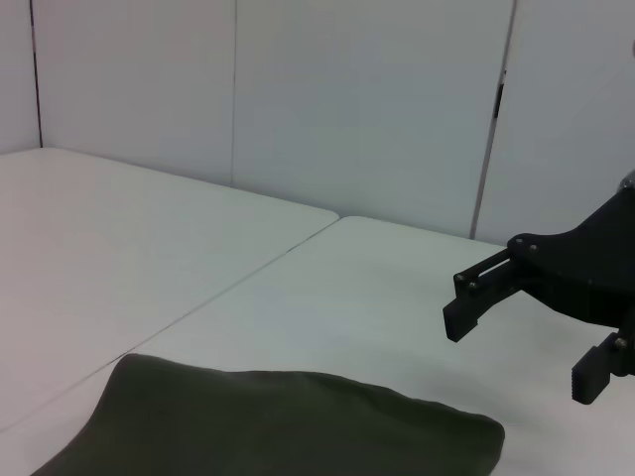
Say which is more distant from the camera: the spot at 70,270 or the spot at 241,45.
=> That's the spot at 241,45.
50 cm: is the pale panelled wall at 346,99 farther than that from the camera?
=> Yes
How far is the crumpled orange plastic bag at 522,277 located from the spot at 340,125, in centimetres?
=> The camera can't see the crumpled orange plastic bag from here.
